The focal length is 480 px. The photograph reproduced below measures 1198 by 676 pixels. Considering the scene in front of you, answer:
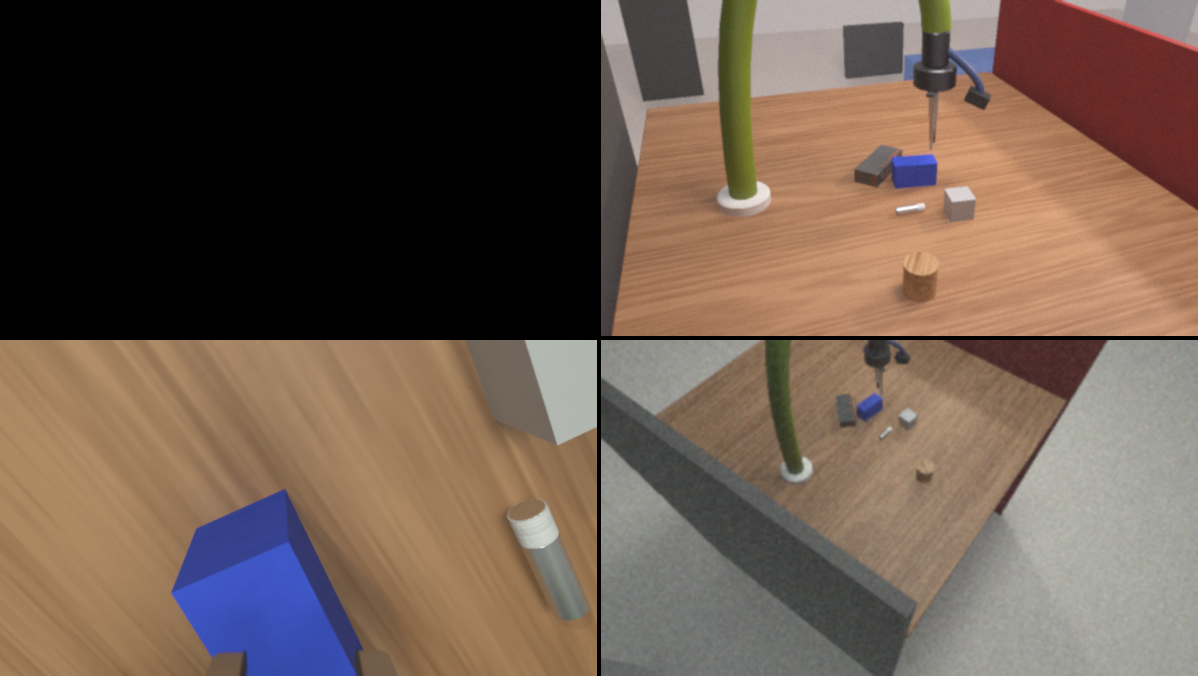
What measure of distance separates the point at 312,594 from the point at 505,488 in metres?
0.09

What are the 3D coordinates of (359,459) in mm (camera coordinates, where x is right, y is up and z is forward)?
(22, 18, 176)

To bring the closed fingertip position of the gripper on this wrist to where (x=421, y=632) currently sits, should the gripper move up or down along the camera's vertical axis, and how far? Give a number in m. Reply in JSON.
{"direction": "down", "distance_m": 0.020}

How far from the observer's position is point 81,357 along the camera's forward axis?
0.522 feet

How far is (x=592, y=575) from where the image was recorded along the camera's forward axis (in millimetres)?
198

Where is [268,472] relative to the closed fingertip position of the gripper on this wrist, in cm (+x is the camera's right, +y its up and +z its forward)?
(-1.1, 4.6, 7.2)

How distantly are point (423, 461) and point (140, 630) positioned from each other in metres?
0.13

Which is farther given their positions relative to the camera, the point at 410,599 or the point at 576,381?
the point at 410,599

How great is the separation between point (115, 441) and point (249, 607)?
0.256 feet

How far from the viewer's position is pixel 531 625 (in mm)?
205

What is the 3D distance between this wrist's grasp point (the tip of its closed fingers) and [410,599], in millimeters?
104

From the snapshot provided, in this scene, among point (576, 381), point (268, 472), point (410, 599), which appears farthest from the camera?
point (410, 599)

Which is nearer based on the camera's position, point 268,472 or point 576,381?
point 576,381

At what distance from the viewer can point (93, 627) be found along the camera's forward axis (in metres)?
0.20

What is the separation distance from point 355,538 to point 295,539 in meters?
0.04

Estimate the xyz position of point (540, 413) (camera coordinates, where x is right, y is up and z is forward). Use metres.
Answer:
(0.068, 0.027, 0.135)

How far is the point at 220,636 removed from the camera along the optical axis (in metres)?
0.14

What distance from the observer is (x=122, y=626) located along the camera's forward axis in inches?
7.71

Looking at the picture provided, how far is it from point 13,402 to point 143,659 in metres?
0.11

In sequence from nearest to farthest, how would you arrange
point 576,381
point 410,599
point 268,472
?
point 576,381 → point 268,472 → point 410,599

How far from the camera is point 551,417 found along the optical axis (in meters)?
0.13

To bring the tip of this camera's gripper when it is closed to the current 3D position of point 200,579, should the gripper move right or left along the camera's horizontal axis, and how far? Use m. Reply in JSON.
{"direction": "left", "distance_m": 0.028}

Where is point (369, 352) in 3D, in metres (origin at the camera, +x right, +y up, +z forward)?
(0.024, 0.053, 0.163)

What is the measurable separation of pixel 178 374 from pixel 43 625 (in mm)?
116

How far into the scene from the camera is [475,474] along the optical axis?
0.590ft

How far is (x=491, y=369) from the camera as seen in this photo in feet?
0.51

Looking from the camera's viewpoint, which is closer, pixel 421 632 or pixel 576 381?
pixel 576 381
